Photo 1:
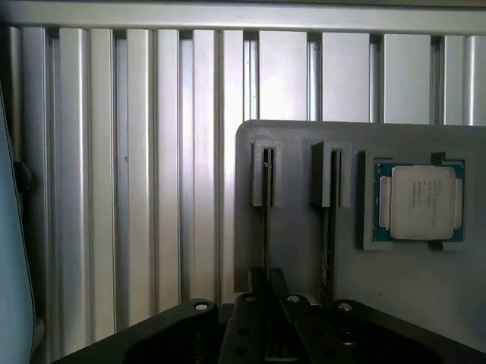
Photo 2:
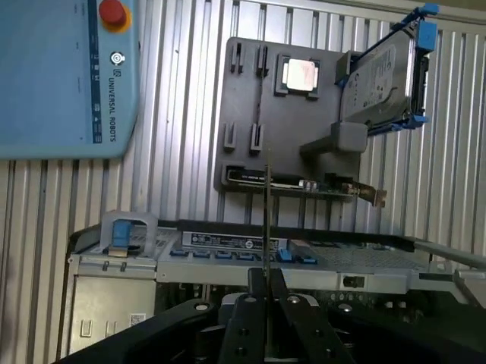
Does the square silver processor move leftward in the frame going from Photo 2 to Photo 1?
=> no
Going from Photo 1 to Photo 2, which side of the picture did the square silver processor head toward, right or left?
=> left
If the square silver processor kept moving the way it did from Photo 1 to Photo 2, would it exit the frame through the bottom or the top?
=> the top
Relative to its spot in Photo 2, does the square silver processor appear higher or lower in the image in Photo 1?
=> lower
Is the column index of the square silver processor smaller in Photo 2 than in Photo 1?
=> yes
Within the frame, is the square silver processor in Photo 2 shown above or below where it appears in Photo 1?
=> above
